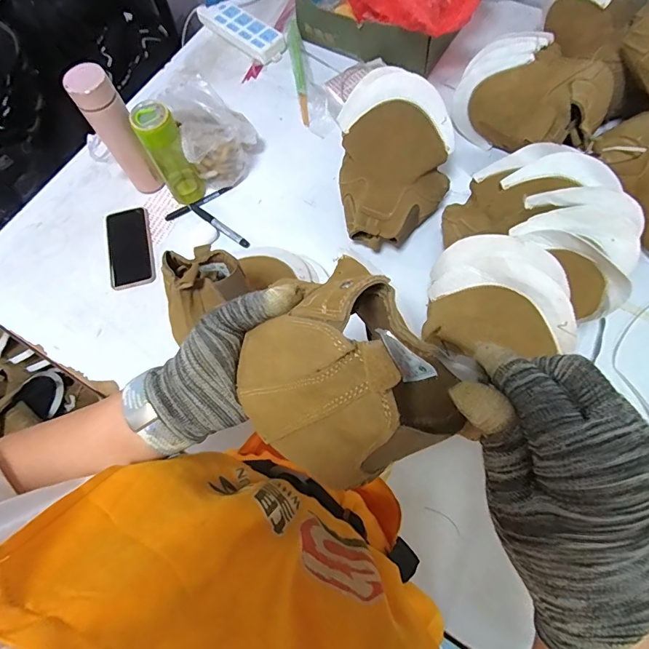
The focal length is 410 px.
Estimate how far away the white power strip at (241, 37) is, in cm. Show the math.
Edges: (201, 5), (278, 58)
Physical size across the view ~ 21.7 cm
Size in pixels = sqrt((278 - 201)**2 + (58 - 5)**2) = 93 px
Depth = focal length * physical size / size in pixels = 410 * 21.7 / 93 = 95.7 cm
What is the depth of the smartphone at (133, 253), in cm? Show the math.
Edges: (126, 210), (134, 286)
Physical size across the view ~ 14.6 cm
Size in pixels = sqrt((134 - 126)**2 + (286 - 210)**2) = 76 px
Depth = focal length * physical size / size in pixels = 410 * 14.6 / 76 = 78.8 cm
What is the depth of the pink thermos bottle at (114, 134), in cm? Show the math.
Edges: (74, 67), (162, 188)
Physical size across the view ~ 26.2 cm
Size in pixels = sqrt((162 - 74)**2 + (188 - 67)**2) = 150 px
Depth = focal length * physical size / size in pixels = 410 * 26.2 / 150 = 71.6 cm
